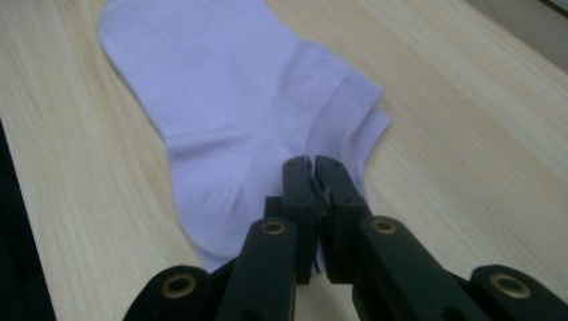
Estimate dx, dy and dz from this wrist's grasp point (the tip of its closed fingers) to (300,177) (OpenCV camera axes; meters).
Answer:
(-0.004, -0.002, -0.029)

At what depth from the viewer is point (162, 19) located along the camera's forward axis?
0.16 metres

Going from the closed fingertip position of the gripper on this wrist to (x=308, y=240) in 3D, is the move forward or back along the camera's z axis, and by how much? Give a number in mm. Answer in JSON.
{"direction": "back", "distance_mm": 41}

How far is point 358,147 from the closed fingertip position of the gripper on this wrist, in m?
0.02

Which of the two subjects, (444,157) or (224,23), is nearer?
(444,157)

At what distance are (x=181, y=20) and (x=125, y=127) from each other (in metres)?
0.07

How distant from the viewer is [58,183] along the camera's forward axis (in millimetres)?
125

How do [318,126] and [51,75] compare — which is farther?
[51,75]

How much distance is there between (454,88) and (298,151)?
0.288 feet

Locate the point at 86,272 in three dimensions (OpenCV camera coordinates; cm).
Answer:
(-7.5, 4.3, 11.0)

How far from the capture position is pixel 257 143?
107 millimetres

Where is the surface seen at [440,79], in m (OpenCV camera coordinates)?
(0.075, -0.039, 0.139)

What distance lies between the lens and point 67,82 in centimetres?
14.7

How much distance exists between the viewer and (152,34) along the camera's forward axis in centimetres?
15.7

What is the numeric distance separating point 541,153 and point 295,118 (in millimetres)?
106

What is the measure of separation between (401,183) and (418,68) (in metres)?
0.06

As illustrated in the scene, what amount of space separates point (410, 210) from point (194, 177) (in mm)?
84

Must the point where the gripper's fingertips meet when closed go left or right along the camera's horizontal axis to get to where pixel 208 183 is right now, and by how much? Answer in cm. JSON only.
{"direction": "left", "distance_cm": 3.6}

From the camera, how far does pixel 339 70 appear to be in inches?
4.84

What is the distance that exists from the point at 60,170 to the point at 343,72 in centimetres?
13.0

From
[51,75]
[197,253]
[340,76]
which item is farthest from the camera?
[51,75]

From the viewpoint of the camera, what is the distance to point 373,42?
0.15 m

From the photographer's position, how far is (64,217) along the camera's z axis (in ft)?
0.39

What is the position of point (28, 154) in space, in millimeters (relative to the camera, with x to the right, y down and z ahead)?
(-115, -3, 131)

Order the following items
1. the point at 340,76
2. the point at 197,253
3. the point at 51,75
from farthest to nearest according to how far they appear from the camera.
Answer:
the point at 51,75, the point at 340,76, the point at 197,253

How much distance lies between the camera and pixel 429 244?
0.11 m

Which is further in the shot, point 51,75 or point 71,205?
point 51,75
